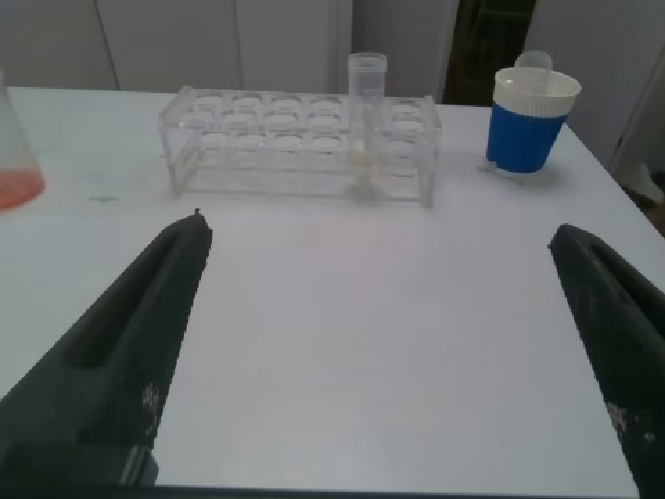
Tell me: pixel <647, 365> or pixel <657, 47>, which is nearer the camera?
pixel <647, 365>

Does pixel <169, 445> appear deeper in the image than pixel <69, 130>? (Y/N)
N

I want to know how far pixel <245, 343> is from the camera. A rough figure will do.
approximately 11 in

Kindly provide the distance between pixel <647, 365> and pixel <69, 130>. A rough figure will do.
approximately 23 in

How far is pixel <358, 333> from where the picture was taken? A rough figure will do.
approximately 12 in

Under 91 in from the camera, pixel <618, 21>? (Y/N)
Y

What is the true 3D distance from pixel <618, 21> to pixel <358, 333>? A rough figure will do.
approximately 60 in

